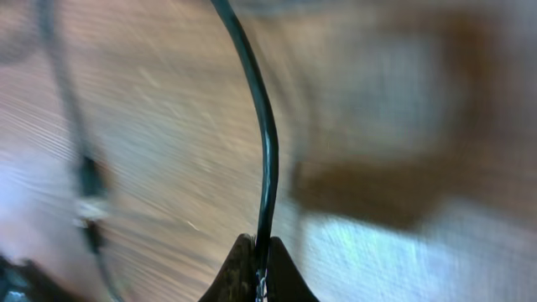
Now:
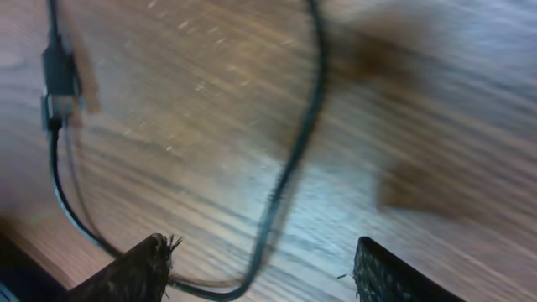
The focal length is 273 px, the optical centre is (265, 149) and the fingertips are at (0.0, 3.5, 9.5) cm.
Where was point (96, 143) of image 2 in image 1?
[132, 227]
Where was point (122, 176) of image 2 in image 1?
[160, 254]
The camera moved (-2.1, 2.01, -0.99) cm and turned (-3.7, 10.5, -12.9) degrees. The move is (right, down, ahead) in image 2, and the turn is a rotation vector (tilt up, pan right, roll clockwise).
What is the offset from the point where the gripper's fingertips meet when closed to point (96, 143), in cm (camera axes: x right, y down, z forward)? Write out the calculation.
Match in image 1: (132, 227)
Lens distortion: small
With the camera's turn undone = (132, 227) rotated by (3.7, -10.5, 12.9) degrees = (52, 176)
Disparity in x = 52 − 96 = -44 px
Pixels from centre = 52 − 265 = -213 px
Depth = (focal length × move right − pixels from centre × move ahead) / disparity = (273 × (-2.1) − (-213) × (-0.99)) / (-44) = (-573.3 − 210.87) / (-44) = -784.17 / (-44) = 17.8 cm
Right of the camera = (x − centre x) × depth / focal length = (96 − 265) × 17.8 / 273 = -11.0 cm
Down from the camera = (y − centre y) × depth / focal length = (143 − 149) × 17.8 / 273 = -0.4 cm
Offset = (right, down, depth) − fingertips = (-11.0, -0.4, 17.8) − (0.0, 3.5, 9.5) = (-11.0, -3.9, 8.3) cm
Between the fingers? no
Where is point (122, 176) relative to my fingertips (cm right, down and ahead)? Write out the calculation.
Match in image 1: (160, 254)
Lens distortion: small
With the camera's turn undone = (160, 254) rotated by (3.7, -10.5, 12.9) degrees = (79, 210)
Disparity in x = 79 − 122 = -43 px
Pixels from centre = 79 − 265 = -186 px
Depth = (focal length × move right − pixels from centre × move ahead) / disparity = (273 × (-2.1) − (-186) × (-0.99)) / (-43) = (-573.3 − 184.14) / (-43) = -757.44 / (-43) = 17.6 cm
Right of the camera = (x − centre x) × depth / focal length = (122 − 265) × 17.6 / 273 = -9.2 cm
Down from the camera = (y − centre y) × depth / focal length = (176 − 149) × 17.6 / 273 = 1.7 cm
Offset = (right, down, depth) − fingertips = (-9.2, 1.7, 17.6) − (0.0, 3.5, 9.5) = (-9.2, -1.8, 8.1) cm
Between the fingers? no
